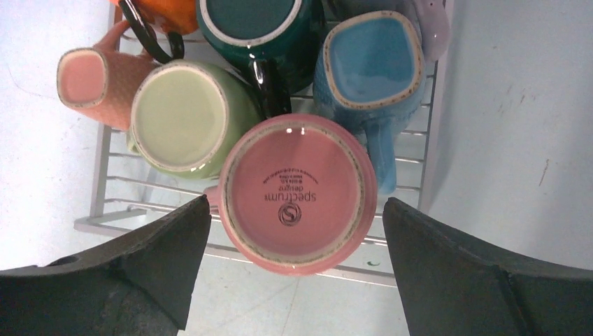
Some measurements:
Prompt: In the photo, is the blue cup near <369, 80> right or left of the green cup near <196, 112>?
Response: Right.

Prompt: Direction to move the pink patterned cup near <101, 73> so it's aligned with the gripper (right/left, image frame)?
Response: Right.

